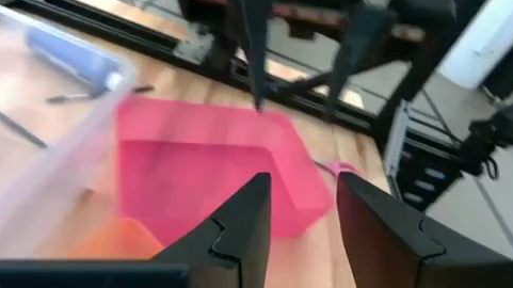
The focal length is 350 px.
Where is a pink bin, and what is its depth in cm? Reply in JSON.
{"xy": [197, 147], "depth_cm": 51.0}
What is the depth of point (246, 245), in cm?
6.3
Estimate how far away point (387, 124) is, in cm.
71.3
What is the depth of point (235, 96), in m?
0.652
